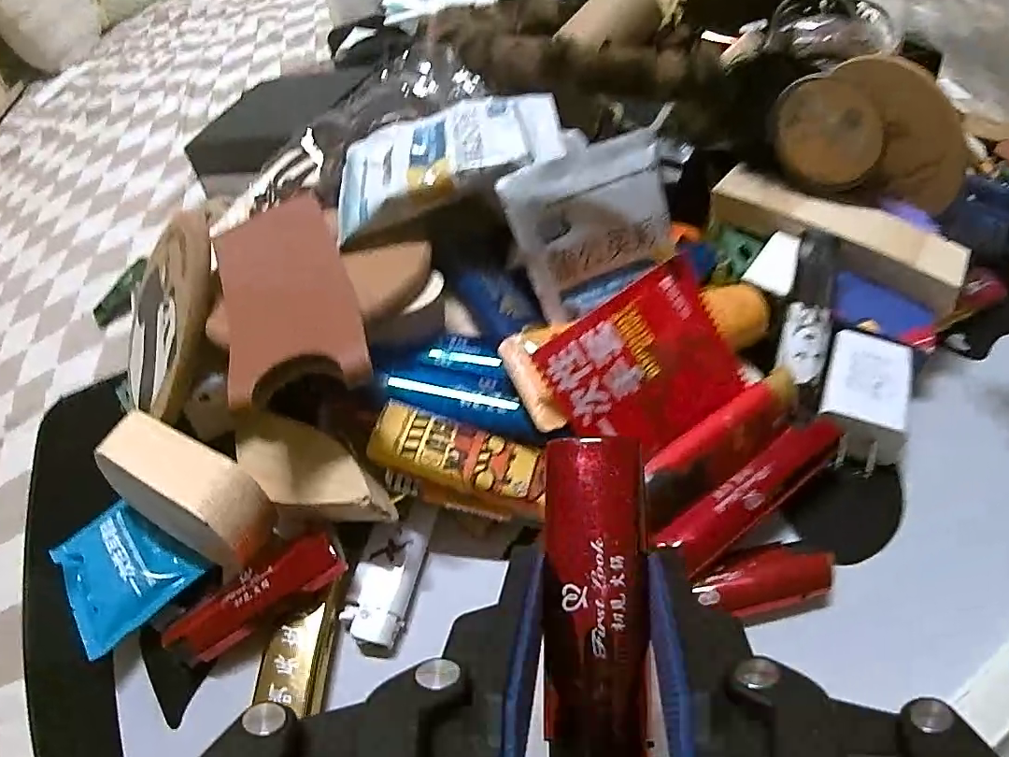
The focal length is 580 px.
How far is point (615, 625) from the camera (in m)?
0.107
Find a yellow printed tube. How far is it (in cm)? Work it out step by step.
Position in the image: (458, 448)
Edge pixels: (452, 489), (474, 428)
Apparent size = √((474 - 452)² + (489 - 428)²) = 65 px
True size ≈ 1.9 cm
Depth = focal length × true size / apparent size = 580 × 1.9 / 65 = 17.0 cm
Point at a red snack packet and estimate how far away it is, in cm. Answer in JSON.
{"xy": [635, 359], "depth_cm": 17.6}
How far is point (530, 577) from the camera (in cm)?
10.5
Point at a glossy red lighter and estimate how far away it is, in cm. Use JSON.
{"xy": [595, 602], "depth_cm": 10.8}
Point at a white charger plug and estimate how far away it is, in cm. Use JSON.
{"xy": [869, 387], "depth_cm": 17.6}
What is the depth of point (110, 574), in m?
0.144
